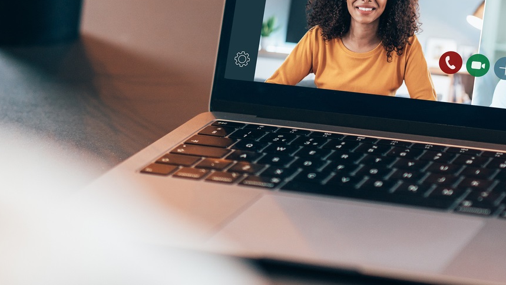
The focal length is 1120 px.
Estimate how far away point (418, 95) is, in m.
0.65
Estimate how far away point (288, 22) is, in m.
0.68
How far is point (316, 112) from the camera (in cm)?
66.3
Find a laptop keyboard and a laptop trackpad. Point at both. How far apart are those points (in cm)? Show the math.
Laptop keyboard: at (425, 177), depth ≈ 56.9 cm
Laptop trackpad: at (350, 234), depth ≈ 51.0 cm
Difference in the image plane ≈ 4.3 cm
Depth difference = 56.9 − 51.0 = 5.9 cm
Straight-line distance = √(difference in the image plane² + depth difference²) = √(4.3² + 5.9²) = 7.3 cm
